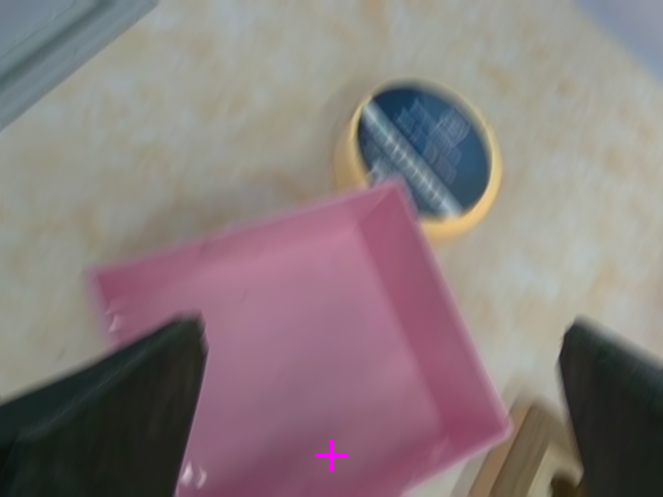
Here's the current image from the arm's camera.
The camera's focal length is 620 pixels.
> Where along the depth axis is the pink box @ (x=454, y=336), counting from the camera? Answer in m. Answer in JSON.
{"value_m": 0.329}
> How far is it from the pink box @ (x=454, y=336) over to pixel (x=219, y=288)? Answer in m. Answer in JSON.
{"value_m": 0.135}
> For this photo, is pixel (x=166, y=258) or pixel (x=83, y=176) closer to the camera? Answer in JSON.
{"value": "pixel (x=166, y=258)"}
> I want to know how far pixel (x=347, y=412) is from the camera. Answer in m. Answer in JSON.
{"value_m": 0.359}
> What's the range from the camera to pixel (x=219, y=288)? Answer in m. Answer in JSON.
{"value_m": 0.357}
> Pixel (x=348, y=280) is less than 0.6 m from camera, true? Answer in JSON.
{"value": true}
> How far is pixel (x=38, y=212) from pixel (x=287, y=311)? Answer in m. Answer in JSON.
{"value_m": 0.146}
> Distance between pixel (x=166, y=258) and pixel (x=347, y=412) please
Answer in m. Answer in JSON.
{"value_m": 0.138}
